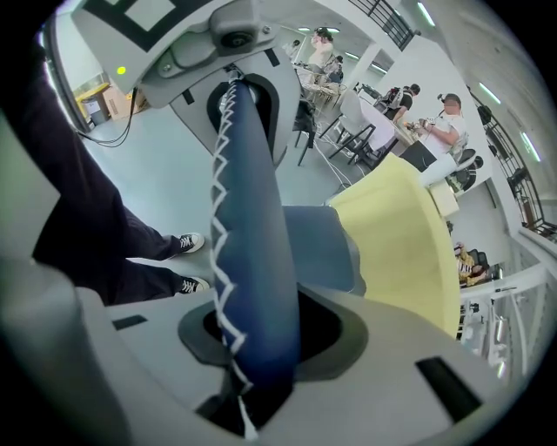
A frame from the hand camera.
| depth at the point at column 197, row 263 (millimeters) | 731 |
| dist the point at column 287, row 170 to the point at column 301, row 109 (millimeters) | 592 |
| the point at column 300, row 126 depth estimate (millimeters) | 866 |
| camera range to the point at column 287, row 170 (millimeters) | 1260 |
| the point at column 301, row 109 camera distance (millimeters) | 730 |
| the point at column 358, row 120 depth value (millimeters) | 1113 |
